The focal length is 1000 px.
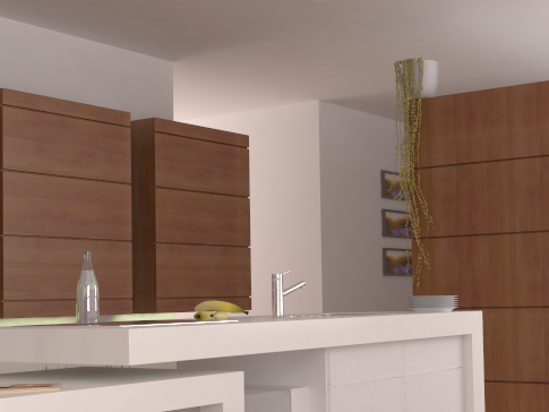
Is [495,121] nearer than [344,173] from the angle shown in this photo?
Yes

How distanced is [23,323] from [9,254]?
643 mm

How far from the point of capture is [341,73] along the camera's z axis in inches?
288

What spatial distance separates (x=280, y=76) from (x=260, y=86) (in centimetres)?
38

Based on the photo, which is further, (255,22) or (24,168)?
(255,22)

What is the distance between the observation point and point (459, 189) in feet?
18.2

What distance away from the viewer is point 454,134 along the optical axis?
18.3ft

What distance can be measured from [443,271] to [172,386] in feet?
9.55

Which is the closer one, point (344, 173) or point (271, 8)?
point (271, 8)

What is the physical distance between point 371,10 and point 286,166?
288cm

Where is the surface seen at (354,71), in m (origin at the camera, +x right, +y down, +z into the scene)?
(0.58, -0.97, 7.28)

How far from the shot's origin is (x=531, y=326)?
5.21 metres

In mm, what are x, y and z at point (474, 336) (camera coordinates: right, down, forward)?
(889, 581, 4385)

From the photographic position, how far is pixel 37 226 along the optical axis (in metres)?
5.52

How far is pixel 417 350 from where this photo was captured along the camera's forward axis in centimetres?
405

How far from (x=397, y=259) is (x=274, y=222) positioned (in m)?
1.33

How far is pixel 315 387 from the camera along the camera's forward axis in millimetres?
3594

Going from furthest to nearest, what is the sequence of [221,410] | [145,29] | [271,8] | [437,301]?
1. [145,29]
2. [271,8]
3. [437,301]
4. [221,410]

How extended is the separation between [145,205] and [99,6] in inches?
49.5

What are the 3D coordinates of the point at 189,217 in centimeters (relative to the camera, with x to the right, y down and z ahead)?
(-53, 8, 645)

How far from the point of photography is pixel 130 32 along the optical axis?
6.22m

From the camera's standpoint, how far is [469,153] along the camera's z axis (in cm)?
551

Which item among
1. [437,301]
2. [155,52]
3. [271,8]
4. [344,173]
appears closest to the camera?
[437,301]
